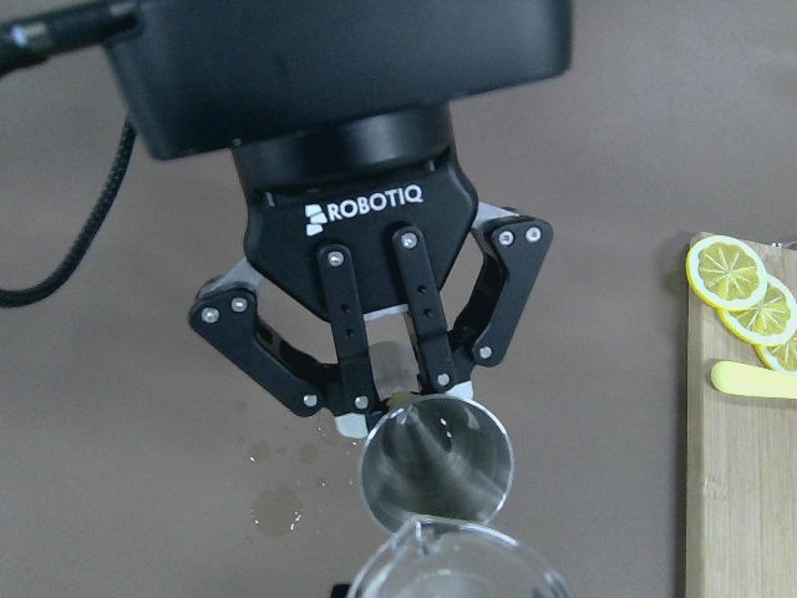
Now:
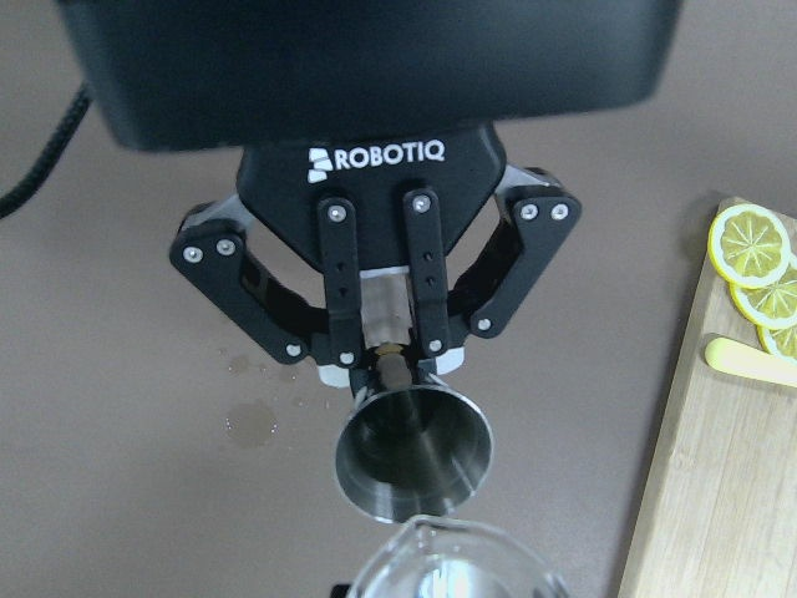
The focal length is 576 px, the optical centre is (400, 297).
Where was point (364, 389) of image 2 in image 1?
[380, 420]
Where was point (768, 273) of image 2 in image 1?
[751, 294]
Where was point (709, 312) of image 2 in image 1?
[705, 339]
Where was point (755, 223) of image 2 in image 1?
[726, 252]
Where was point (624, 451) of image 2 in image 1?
[656, 491]
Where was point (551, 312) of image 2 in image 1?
[554, 361]
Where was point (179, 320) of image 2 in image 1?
[198, 416]
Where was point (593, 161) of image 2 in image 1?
[565, 220]
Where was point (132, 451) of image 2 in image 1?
[159, 556]
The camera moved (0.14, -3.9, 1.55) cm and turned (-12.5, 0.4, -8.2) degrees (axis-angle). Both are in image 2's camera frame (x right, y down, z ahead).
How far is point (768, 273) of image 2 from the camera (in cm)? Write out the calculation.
Match in image 1: (751, 294)
Lens distortion: small
With the camera's turn undone = (751, 294) rotated by (12.5, -0.4, 8.2) degrees = (757, 218)
Shift in y = 218 - 273 = -55 px
Pixels from centre = 218 - 297 = -79 px
Depth = (focal length * move down - pixels from centre * move ahead) / shift = (576 * (-3.9) - (-79) * 1.55) / (-55) = (-2246.4 - (-122.45)) / (-55) = -2123.95 / (-55) = 38.6 cm
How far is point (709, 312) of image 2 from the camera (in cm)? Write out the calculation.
Match in image 1: (705, 339)
Lens distortion: small
With the camera's turn undone = (705, 339) rotated by (12.5, -0.4, 8.2) degrees = (700, 256)
Shift in y = 256 - 312 = -56 px
Pixels from centre = 256 - 297 = -41 px
Depth = (focal length * move down - pixels from centre * move ahead) / shift = (576 * (-3.9) - (-41) * 1.55) / (-56) = (-2246.4 - (-63.55)) / (-56) = -2182.85 / (-56) = 39.0 cm
